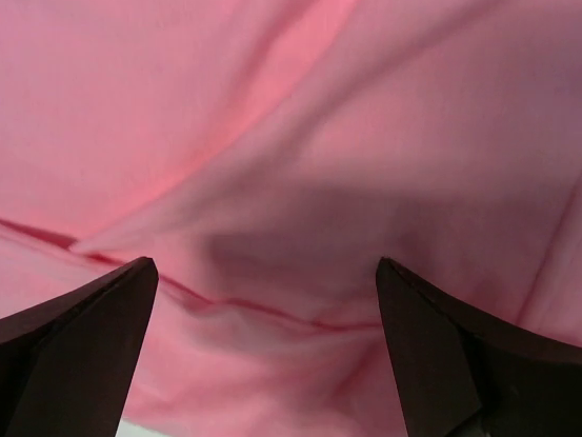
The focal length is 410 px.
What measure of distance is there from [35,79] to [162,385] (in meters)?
0.163

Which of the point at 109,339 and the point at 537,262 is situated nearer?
the point at 109,339

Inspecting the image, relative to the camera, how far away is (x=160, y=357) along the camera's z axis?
0.212m

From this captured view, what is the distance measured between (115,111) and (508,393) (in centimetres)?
16.1

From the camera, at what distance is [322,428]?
19.3 centimetres

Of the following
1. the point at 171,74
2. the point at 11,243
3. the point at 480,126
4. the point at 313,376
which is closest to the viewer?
the point at 480,126

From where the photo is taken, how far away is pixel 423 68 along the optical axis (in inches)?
4.82

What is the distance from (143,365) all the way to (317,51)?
182 mm

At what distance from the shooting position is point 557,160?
0.393 feet

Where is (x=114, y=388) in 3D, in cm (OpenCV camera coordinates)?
(-4.9, 4.7, 11.2)

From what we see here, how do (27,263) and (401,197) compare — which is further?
(27,263)

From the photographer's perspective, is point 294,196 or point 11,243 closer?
point 294,196

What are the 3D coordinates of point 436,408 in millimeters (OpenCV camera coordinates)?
(34, 44, 95)

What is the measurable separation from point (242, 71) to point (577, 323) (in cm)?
14.0

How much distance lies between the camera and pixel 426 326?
0.101 m

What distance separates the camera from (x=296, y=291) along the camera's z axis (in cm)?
16.8

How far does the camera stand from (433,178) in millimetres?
133

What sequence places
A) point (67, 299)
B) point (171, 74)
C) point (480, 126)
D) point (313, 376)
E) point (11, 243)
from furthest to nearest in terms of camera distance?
point (11, 243) → point (313, 376) → point (171, 74) → point (480, 126) → point (67, 299)

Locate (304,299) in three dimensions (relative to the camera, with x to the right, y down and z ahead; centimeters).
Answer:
(0.6, 3.3, 16.8)

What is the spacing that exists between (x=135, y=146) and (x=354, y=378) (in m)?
0.133

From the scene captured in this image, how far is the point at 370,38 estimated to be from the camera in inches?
4.88

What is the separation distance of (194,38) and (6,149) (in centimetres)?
11.9

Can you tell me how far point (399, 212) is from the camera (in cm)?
14.1
